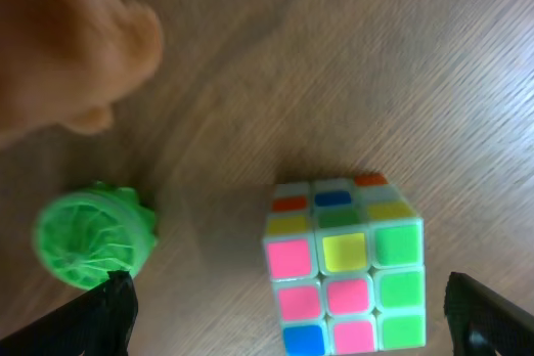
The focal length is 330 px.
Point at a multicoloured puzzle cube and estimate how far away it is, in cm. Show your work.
Location: (343, 239)
Edge pixels: (269, 273), (423, 258)
Apparent span = √((423 - 269)² + (273 - 258)²) = 155 px
Physical span ≈ 5.5 cm
Distance from the camera = focal length × physical span / apparent span = 330 × 5.5 / 155 = 11.7 cm
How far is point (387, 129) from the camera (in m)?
0.161
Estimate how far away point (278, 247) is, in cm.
11.8
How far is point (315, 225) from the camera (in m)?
0.121
